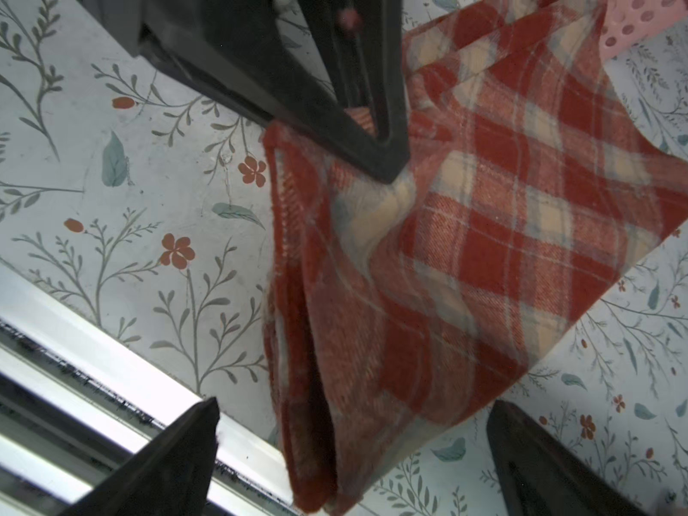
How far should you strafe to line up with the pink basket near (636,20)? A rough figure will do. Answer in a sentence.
The horizontal offset in the image from the tool tip to the pink basket near (636,20) is 27 cm right.
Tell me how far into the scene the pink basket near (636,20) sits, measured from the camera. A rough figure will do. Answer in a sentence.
The pink basket near (636,20) lies at roughly 28 cm from the camera.
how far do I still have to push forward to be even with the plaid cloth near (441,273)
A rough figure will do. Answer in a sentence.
Moving straight along its axis, the tool tip reaches the level of the plaid cloth near (441,273) after 12 cm.
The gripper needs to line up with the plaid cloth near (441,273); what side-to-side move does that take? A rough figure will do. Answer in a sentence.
The lateral offset of the plaid cloth near (441,273) from the gripper fingertips is 6 cm right.
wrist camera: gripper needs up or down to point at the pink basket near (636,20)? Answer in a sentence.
In image space, the end effector points at the pink basket near (636,20) after moving up.
